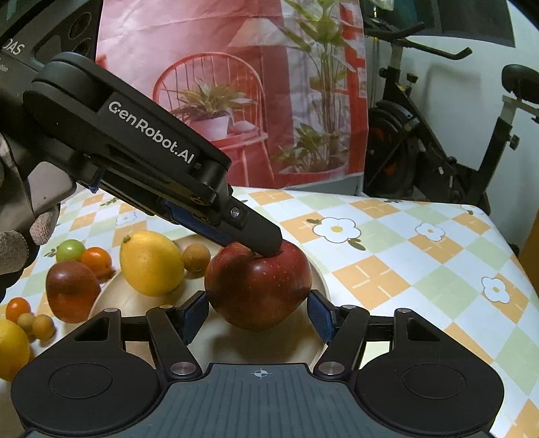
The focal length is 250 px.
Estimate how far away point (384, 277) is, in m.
0.213
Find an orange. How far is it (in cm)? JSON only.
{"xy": [94, 257], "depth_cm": 24.1}
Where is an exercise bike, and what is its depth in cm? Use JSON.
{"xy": [407, 161], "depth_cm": 96.2}
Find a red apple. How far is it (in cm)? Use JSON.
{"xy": [253, 291], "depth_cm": 12.2}
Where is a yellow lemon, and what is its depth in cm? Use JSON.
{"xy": [150, 259], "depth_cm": 18.9}
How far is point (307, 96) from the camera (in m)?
0.883
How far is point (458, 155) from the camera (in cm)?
87.8
